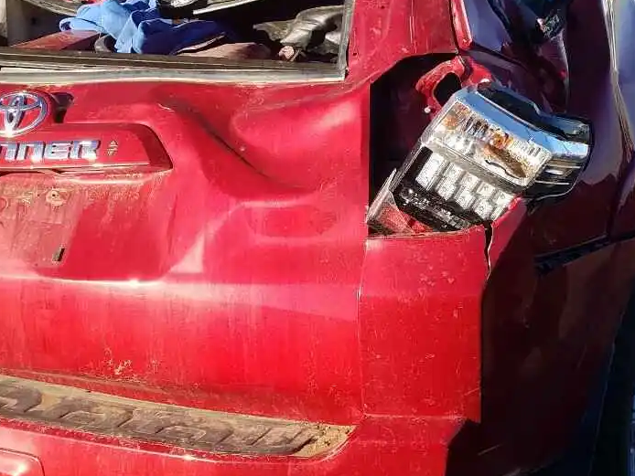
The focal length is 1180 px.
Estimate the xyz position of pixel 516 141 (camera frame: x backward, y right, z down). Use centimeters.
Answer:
(-204, 35, -17)

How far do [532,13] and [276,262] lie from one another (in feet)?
2.64

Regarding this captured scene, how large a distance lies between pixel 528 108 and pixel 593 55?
0.51 m

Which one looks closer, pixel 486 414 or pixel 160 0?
pixel 486 414

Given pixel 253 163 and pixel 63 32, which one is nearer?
pixel 253 163

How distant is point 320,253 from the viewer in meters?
2.15

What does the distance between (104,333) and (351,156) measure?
1.97ft

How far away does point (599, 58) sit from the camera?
100 inches

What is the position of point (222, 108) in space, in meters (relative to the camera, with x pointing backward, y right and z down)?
(-2.40, -0.19, -0.27)

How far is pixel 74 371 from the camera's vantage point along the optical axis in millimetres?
2394

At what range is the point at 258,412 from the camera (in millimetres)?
2266

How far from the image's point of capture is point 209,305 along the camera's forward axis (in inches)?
87.4

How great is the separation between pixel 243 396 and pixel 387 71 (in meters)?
0.68

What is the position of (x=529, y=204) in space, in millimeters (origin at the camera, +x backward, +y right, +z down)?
(-2124, 383, -62)

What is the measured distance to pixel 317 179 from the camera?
2.20 metres

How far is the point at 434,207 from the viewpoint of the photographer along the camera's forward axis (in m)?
2.10

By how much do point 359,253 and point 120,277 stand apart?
49cm

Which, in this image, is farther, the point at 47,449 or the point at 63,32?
the point at 63,32

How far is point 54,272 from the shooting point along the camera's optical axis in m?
2.36

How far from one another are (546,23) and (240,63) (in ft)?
2.16

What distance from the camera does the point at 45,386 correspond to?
2.48 m
